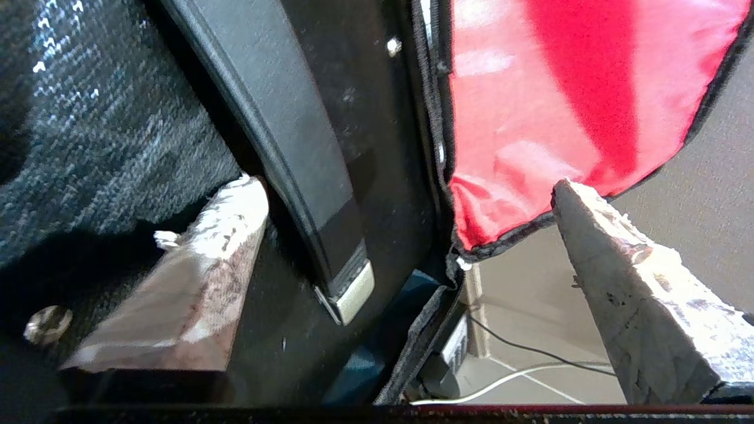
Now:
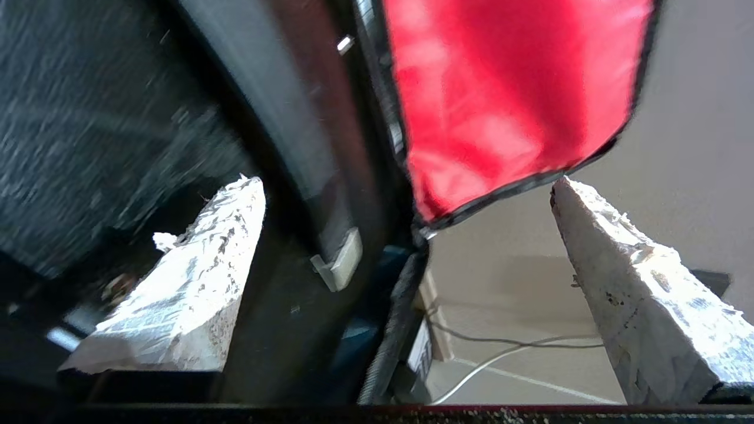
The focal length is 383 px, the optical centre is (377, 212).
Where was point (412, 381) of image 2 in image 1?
[443, 373]
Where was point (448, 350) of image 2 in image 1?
[485, 347]
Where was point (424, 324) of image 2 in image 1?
[464, 319]
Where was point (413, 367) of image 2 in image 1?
[446, 359]
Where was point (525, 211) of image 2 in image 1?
hidden
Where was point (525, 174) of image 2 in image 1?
hidden
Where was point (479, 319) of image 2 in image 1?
[521, 326]
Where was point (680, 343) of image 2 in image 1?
on the gripper
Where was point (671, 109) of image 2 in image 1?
out of view
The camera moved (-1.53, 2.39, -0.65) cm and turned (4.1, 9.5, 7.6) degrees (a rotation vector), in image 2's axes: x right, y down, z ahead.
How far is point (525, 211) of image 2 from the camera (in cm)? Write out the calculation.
Match in image 1: hidden, so can't triangulate
Estimated depth ≈ 42.4 cm
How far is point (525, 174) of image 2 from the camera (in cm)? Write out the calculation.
Match in image 1: hidden, so can't triangulate
Estimated depth ≈ 30.7 cm
